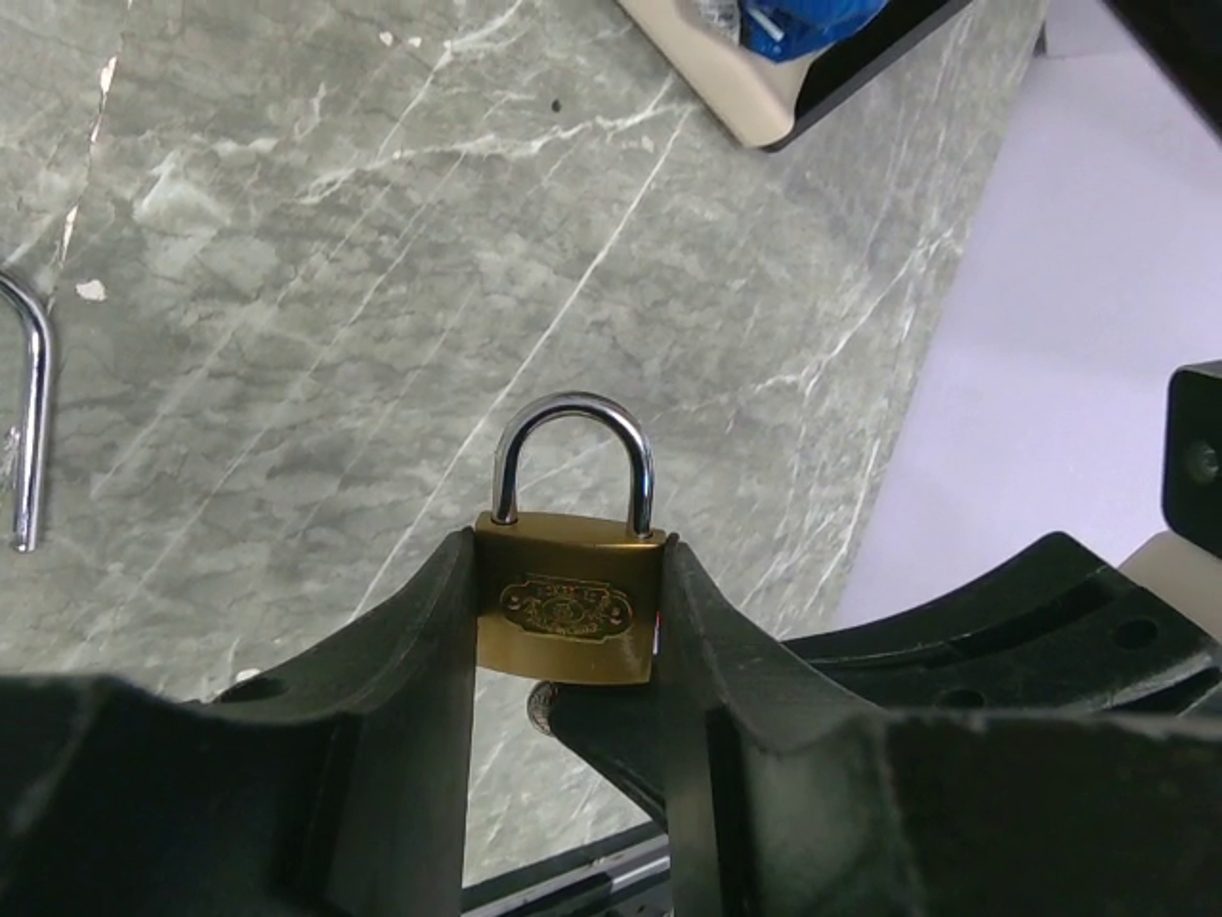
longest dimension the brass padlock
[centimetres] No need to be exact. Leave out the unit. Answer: 6
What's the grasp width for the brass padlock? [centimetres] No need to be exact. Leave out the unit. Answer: 4
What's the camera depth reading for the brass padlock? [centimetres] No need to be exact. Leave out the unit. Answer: 14
